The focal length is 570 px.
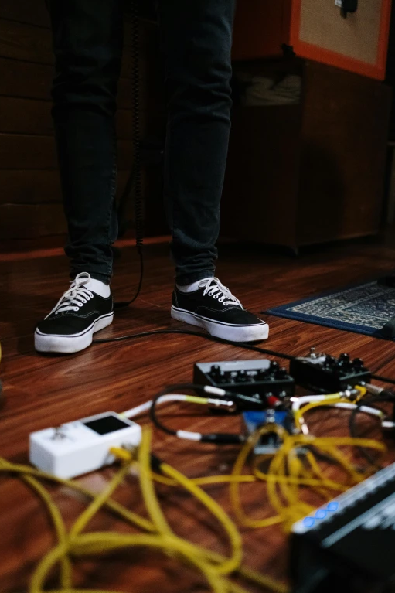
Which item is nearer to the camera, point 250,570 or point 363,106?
point 250,570

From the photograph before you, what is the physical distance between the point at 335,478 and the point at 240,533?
143 mm

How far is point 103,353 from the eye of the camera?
1.00m

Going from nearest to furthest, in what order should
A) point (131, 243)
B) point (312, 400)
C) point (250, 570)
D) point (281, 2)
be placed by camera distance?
point (250, 570)
point (312, 400)
point (281, 2)
point (131, 243)

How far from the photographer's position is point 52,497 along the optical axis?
1.83ft

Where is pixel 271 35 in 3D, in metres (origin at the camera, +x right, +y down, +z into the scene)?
(0.26, -0.92, 2.01)

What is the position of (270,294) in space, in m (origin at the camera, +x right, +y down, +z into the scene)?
(0.20, -0.01, 1.55)

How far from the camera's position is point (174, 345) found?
1062 mm

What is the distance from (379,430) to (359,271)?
1.30 meters

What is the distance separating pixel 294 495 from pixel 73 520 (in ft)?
0.70

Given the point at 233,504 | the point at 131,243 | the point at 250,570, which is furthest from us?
the point at 131,243

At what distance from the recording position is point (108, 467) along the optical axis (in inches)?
24.2

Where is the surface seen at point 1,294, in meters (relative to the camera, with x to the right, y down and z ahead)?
(-0.49, 0.00, 1.43)

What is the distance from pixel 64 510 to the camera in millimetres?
537

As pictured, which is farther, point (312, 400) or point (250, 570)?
point (312, 400)

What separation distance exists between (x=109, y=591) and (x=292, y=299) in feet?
3.70

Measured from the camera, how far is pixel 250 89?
2.24 m

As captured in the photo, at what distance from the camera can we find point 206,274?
118cm

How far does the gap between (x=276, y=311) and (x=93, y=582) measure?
3.12ft

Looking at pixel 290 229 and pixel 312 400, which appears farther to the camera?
pixel 290 229

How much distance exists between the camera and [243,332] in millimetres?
1076

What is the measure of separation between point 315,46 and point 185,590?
2019 mm

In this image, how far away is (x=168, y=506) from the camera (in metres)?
0.55
